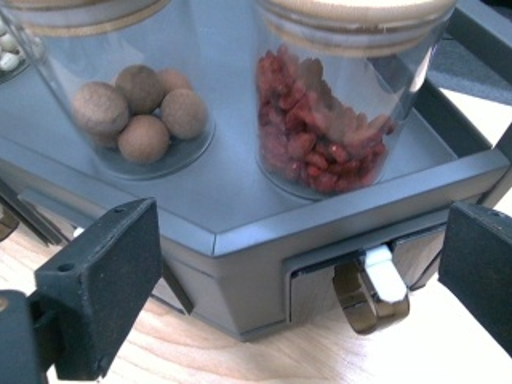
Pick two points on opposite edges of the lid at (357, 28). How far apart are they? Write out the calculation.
Actual size ≈ 4.4 cm
Endpoints: (269, 28), (431, 28)
Size in the image = 431 - 269 = 162 px
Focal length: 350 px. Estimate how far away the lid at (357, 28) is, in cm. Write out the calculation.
Depth = focal length * actual size / size in the image = 350 * 4.4 / 162 = 9.5 cm
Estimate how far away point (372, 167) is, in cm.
14.1
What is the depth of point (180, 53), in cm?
12.9
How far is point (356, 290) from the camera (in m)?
0.201
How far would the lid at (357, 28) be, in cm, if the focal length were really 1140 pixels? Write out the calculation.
Depth = focal length * actual size / size in the image = 1140 * 4.4 / 162 = 31.0 cm
